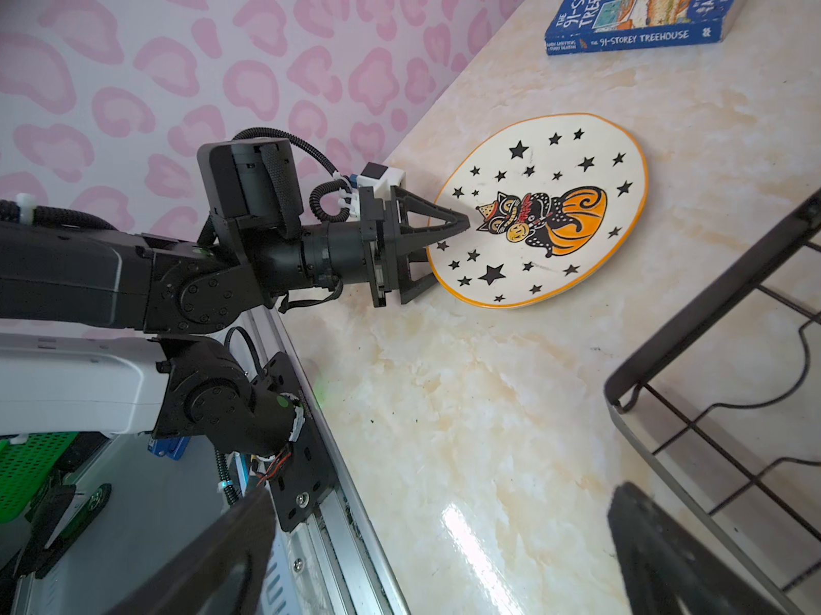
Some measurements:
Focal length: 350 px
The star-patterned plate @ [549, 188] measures 0.220 m across.
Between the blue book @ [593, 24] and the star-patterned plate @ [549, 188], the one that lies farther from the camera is the blue book.
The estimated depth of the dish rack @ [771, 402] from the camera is 0.209 m.
